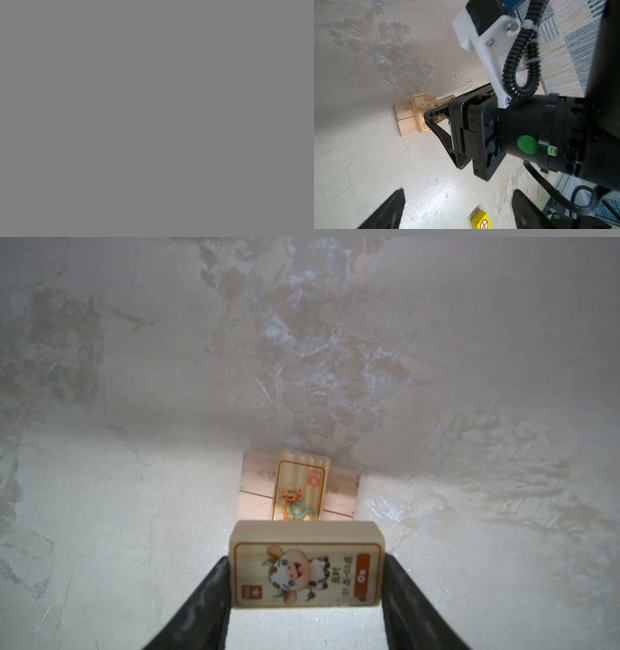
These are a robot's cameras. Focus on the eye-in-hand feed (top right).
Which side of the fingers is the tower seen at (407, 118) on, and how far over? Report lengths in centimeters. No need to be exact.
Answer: left by 8cm
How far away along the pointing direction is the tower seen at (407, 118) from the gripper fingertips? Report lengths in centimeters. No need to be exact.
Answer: 13cm
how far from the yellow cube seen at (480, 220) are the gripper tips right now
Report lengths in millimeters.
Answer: 226mm
